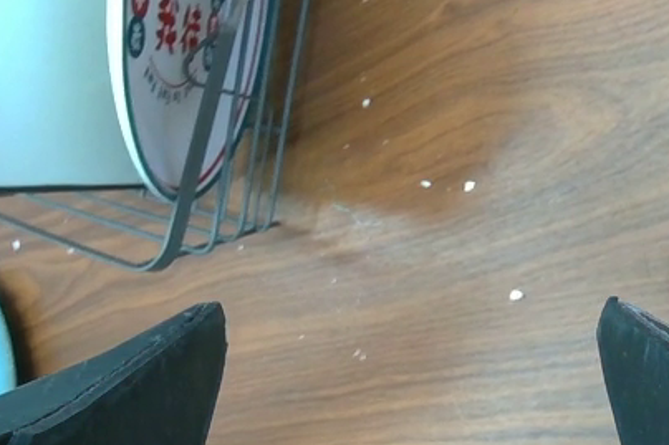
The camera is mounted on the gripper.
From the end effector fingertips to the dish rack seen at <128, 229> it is 0.41 m.
